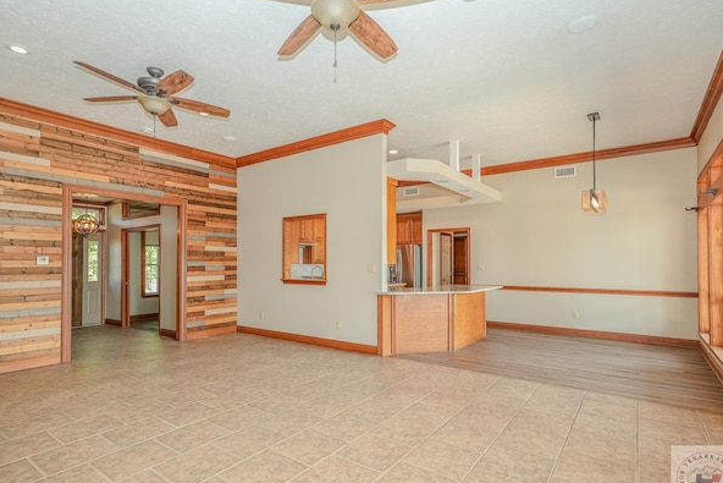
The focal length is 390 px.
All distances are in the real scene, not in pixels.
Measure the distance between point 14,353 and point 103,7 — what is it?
4041 millimetres

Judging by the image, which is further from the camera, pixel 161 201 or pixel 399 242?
pixel 399 242

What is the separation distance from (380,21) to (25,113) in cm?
446

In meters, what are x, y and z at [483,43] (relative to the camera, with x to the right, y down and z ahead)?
(1.03, -1.68, 3.36)

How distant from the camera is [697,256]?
19.1ft

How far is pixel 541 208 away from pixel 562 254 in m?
0.90

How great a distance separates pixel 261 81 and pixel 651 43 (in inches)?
139

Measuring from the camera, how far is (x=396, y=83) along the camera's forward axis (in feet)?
13.4

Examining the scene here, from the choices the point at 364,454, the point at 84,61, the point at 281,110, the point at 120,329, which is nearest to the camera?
the point at 364,454

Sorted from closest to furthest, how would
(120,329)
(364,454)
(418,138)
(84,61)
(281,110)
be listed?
(364,454) < (84,61) < (281,110) < (418,138) < (120,329)

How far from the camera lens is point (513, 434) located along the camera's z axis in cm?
288

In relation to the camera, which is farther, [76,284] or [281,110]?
[76,284]

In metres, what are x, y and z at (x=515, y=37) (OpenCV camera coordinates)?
(1.27, -1.68, 3.28)

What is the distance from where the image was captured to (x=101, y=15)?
115 inches

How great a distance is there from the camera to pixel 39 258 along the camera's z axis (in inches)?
183

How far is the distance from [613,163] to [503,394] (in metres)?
4.79

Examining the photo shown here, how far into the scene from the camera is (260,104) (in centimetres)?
460

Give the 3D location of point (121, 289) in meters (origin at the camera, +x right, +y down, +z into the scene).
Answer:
(-5.06, 1.00, 8.02)

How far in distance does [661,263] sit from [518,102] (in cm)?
375

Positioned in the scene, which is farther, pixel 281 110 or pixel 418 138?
pixel 418 138

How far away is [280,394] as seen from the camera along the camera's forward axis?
3719 mm

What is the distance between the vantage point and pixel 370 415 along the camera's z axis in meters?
3.23

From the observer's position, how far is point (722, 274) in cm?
475
